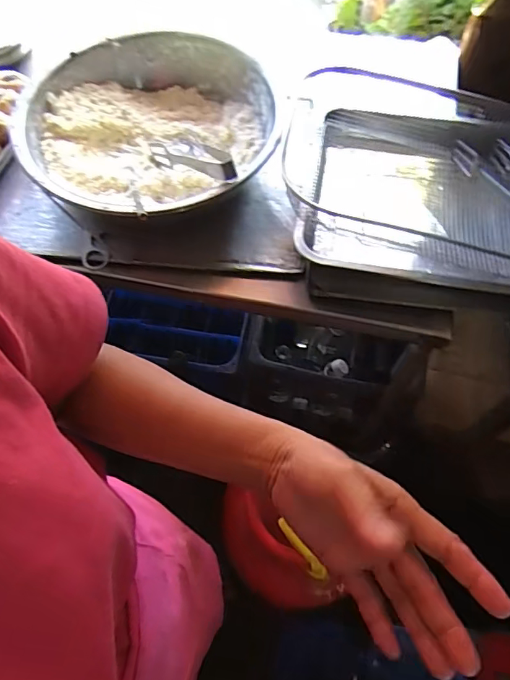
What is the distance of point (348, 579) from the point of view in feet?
1.021

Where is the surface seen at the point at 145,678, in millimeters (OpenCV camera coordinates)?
(-83, 255, 377)

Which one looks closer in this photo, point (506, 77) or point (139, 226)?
point (139, 226)

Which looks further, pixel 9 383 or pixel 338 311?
pixel 338 311

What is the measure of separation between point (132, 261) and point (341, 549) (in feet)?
1.331

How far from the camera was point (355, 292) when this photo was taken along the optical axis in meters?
0.570

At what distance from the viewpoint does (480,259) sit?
0.580 metres

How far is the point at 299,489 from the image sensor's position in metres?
0.315

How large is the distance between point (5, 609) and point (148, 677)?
22.8 centimetres

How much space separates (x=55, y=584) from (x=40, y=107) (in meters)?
0.581

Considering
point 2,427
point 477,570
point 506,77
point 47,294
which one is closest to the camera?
point 2,427

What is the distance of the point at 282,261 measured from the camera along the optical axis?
59.3 cm

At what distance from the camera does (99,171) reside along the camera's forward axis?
0.621 m

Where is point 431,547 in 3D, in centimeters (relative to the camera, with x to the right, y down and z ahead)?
(10.0, 11.8, 28.6)

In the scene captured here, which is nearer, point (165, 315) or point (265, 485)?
point (265, 485)

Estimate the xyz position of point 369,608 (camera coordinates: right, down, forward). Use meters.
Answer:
(0.069, 0.163, 0.305)

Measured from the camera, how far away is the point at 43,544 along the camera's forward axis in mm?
235

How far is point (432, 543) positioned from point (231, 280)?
1.238 feet

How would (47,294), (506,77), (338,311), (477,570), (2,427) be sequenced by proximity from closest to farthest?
1. (2,427)
2. (477,570)
3. (47,294)
4. (338,311)
5. (506,77)

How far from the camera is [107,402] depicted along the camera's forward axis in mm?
348

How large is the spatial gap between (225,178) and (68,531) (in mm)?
407

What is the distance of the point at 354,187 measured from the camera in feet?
2.445

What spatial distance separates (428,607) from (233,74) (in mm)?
631
